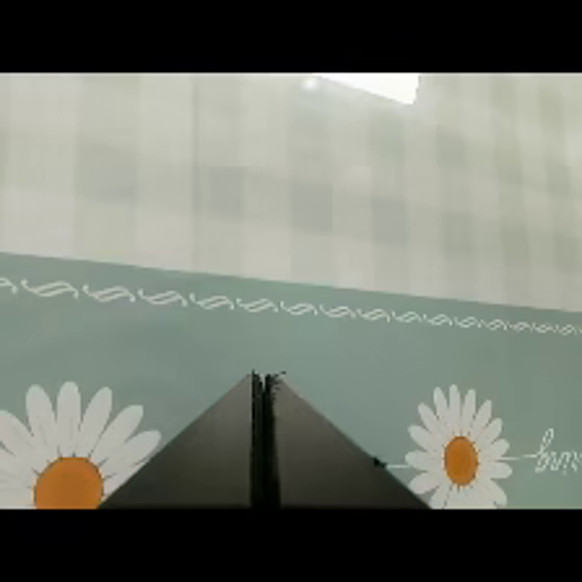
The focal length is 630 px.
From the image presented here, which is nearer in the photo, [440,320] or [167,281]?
[167,281]

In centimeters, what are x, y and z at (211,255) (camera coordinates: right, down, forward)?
(-4.0, -3.0, 42.1)

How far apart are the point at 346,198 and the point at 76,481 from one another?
0.936ft

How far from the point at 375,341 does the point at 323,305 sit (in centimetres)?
5.4

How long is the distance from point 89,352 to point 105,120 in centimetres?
14.8

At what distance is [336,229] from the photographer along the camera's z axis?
18.90 inches

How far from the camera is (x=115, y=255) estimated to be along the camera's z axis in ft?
1.266

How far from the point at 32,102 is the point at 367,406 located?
1.007 feet

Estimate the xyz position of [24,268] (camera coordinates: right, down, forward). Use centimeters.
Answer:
(-14.1, -1.8, 35.7)

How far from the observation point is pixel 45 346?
0.354 m

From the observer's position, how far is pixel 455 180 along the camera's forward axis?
0.559m

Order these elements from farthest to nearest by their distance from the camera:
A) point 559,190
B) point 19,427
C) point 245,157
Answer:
point 559,190 > point 245,157 > point 19,427

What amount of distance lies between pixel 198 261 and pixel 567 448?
39.6 cm

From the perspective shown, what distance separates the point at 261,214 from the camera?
44.7cm

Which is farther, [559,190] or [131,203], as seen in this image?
[559,190]

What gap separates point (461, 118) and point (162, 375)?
1.230 ft

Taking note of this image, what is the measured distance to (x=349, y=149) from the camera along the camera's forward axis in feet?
1.640

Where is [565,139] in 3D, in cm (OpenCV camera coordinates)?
(30.8, -17.0, 65.5)

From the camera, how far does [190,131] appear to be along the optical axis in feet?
1.404

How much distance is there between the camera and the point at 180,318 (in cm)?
40.1

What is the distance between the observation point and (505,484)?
527mm

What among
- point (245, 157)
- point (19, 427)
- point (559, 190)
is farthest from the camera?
point (559, 190)
